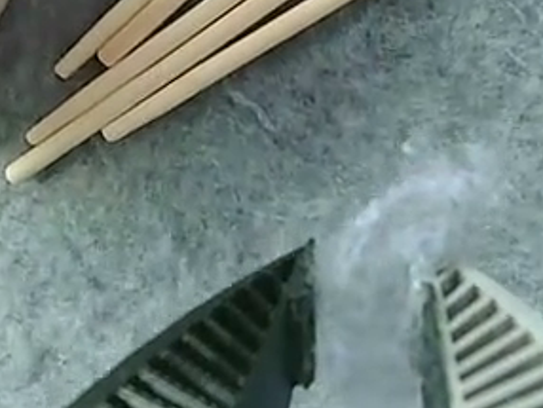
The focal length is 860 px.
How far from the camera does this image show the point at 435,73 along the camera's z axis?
195mm

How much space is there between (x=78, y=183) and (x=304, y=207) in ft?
0.208

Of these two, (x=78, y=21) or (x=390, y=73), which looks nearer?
(x=390, y=73)

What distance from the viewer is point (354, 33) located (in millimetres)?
200

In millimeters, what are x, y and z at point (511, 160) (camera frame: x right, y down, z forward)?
(55, -10, 192)

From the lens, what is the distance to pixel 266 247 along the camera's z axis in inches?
8.56

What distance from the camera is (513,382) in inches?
3.97

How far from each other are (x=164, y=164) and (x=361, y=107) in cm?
5.5

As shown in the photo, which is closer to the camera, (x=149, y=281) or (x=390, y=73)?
(x=390, y=73)

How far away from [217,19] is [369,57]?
0.038 meters

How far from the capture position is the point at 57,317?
9.60 inches

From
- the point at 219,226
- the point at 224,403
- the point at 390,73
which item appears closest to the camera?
the point at 224,403

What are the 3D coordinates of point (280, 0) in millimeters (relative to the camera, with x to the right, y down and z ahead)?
(2, -48, 200)

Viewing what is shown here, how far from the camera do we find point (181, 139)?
22.0cm

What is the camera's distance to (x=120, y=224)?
23.1 centimetres

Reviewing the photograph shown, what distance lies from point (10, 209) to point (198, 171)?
0.190ft

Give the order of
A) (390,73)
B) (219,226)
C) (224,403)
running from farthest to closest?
1. (219,226)
2. (390,73)
3. (224,403)

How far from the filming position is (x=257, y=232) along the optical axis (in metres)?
0.218

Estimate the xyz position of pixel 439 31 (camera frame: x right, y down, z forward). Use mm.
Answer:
(39, -40, 193)

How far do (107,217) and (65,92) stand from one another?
0.114 feet

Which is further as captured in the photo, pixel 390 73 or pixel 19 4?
pixel 19 4

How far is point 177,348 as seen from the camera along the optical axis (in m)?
0.112

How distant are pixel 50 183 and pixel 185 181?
0.131 ft
